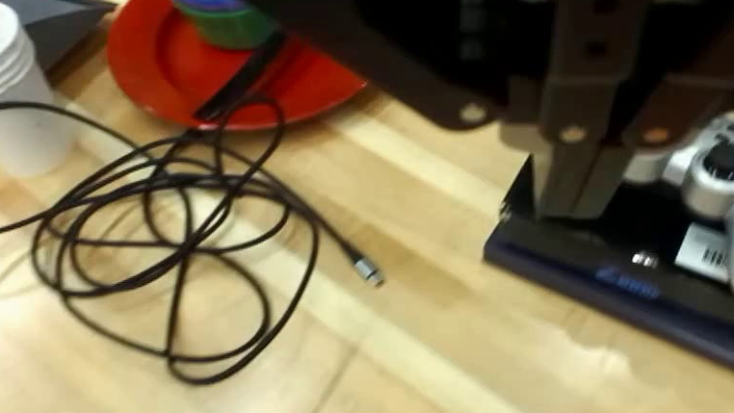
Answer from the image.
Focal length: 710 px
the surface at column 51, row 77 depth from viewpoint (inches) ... 23
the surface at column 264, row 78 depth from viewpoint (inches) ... 21
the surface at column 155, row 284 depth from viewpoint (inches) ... 17
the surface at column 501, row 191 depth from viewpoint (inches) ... 18
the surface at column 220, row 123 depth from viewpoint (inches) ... 19
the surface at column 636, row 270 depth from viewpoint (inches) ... 14
